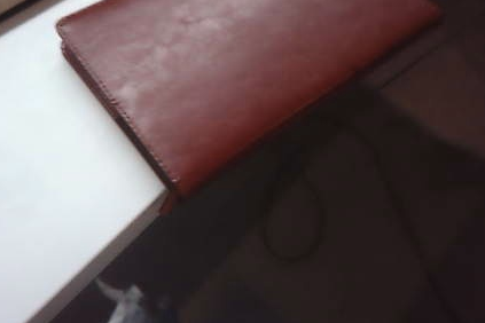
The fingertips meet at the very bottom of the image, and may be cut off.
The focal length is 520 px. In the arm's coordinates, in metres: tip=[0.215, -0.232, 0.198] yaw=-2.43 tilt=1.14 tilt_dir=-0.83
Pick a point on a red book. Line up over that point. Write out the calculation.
Red book: at (242, 39)
Going straight down, the gripper lands: below the image
Offset right in the image ~ 0.026 m
Offset up in the image ~ 0.210 m
Image right, in the arm's axes = (cos(yaw), sin(yaw)) = (cos(-2.43), sin(-2.43)) = (-0.757, -0.653)
Image up, in the arm's axes = (-sin(yaw), cos(yaw)) = (0.653, -0.757)
Move = offset right * image right + offset up * image up = 0.026 * (-0.757, -0.653) + 0.210 * (0.653, -0.757) = (0.117, -0.176) m
Goal = tip + move = (0.215, -0.232) + (0.117, -0.176) = (0.332, -0.408) m
Length of the move = sqrt(0.117**2 + (-0.176)**2) = 0.211 m
Already lined up (within 0.02 m)? 0.211 >= 0.02, so no
